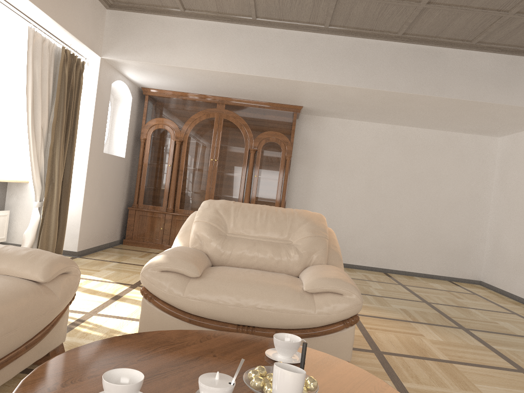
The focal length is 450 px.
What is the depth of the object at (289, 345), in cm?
166.1
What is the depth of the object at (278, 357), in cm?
166.3
